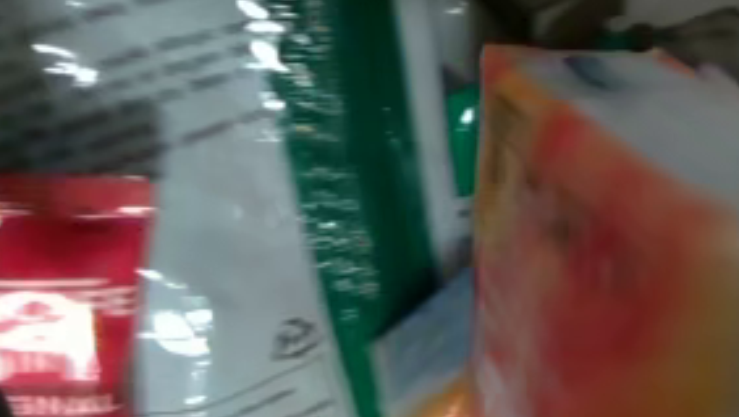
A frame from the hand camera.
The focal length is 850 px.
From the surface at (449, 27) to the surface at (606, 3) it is 1 in.
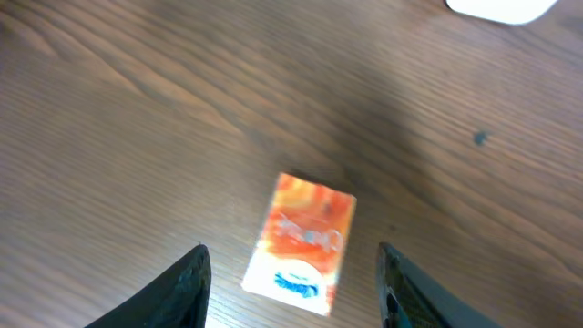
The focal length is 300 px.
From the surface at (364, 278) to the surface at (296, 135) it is 4 in.
